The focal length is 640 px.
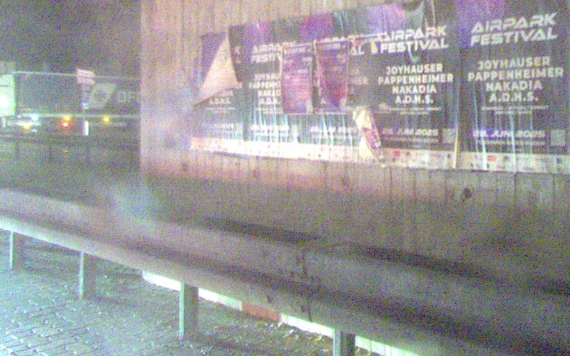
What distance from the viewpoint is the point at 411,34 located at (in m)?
3.18

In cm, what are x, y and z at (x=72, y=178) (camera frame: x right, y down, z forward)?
(-444, -6, 1477)

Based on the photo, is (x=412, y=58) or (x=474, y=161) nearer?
(x=474, y=161)

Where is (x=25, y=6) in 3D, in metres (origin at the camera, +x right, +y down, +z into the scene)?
(-8.41, -5.58, 22.43)

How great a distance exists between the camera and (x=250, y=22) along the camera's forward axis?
417 cm

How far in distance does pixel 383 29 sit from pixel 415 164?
0.73m

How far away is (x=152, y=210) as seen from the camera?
9277 mm

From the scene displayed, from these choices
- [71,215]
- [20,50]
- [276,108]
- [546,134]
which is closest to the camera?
[546,134]

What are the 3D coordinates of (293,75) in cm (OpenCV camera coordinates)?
(6, -60, 388)

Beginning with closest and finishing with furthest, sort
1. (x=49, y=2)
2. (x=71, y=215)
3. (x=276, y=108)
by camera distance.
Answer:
(x=276, y=108), (x=71, y=215), (x=49, y=2)

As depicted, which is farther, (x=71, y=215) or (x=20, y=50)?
(x=20, y=50)

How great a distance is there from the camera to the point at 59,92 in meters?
49.3

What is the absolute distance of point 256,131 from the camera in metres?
4.18

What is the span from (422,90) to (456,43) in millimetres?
297

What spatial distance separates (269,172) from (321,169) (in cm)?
51

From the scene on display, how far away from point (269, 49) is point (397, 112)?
108cm

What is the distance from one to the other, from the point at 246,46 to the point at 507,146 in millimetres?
2026

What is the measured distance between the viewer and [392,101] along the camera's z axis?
332cm

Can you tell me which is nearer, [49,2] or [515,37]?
[515,37]

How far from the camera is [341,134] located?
3.65 metres

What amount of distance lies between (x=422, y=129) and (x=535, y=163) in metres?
0.69

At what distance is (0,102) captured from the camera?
156 ft

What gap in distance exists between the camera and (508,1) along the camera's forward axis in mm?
2743
